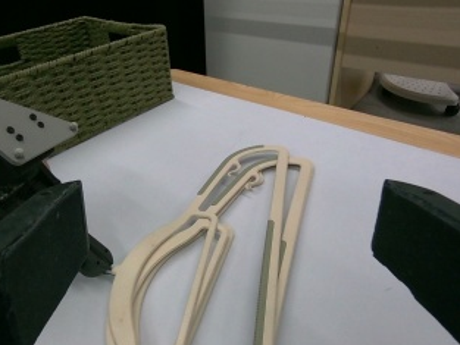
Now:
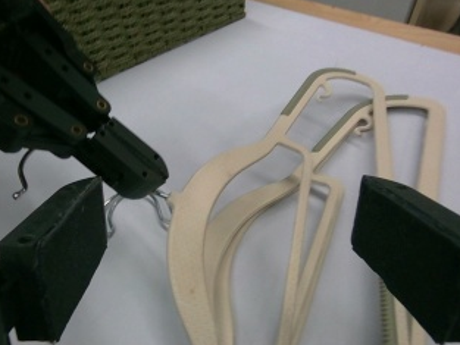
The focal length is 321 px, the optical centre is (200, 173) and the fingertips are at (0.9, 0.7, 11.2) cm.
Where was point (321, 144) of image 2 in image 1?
[218, 199]
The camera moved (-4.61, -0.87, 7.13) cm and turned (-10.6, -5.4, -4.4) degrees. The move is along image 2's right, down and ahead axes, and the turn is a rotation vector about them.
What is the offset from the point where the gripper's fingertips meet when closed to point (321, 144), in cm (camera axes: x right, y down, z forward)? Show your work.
Same point in image 1: (218, 199)
Lens distortion: small
Corrected for the turn = (218, 199) rotated by (10.6, 5.4, 4.4) degrees = (249, 142)
Shift in x = 249 - 321 = -72 px
Pixels from centre = 249 - 200 = 49 px
Depth = (focal length · move right - pixels from centre · move ahead) / shift = (321 · (-4.61) - 49 · 7.13) / (-72) = (-1479.81 - 349.37) / (-72) = -1829.18 / (-72) = 25.4 cm
Right of the camera = (x - centre x) · depth / focal length = (321 - 200) · 25.4 / 321 = 9.6 cm
Down from the camera = (y - centre y) · depth / focal length = (144 - 173) · 25.4 / 321 = -2.3 cm
Offset = (right, down, depth) - fingertips = (9.6, -2.3, 25.4) - (0.9, 0.7, 11.2) = (8.7, -3.0, 14.2) cm
Would closing now pinch that exact spot? no
